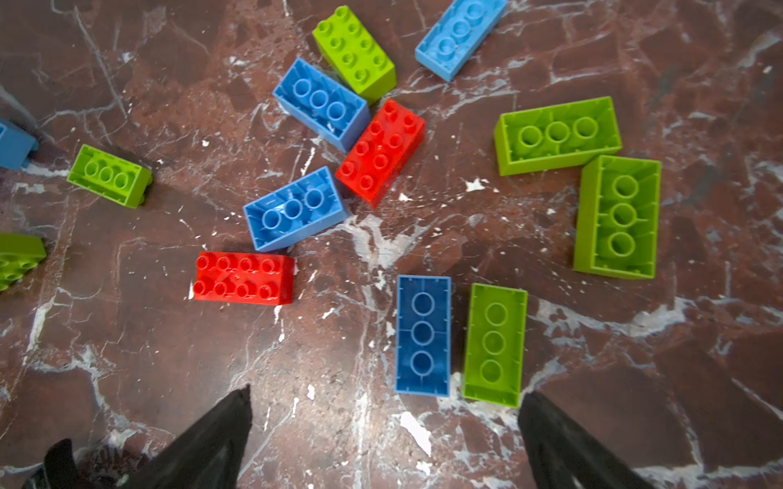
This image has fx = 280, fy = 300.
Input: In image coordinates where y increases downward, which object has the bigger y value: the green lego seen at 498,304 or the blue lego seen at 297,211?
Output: the green lego
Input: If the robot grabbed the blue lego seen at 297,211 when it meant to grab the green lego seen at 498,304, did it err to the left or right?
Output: left
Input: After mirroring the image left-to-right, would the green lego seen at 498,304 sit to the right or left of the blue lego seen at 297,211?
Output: left
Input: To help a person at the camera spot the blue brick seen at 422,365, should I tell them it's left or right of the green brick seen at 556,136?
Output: left
